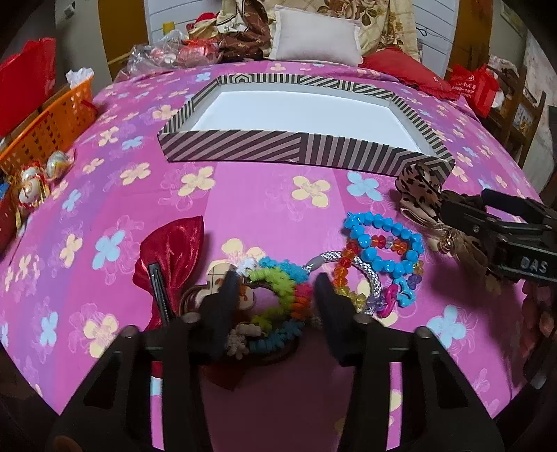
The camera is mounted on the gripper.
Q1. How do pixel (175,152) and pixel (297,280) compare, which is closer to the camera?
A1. pixel (297,280)

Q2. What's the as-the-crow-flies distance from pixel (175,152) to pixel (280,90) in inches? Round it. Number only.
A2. 10

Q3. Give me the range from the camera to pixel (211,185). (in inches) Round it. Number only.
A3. 7

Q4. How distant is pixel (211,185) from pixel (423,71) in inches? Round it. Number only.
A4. 35

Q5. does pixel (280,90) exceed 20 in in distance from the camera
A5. No.

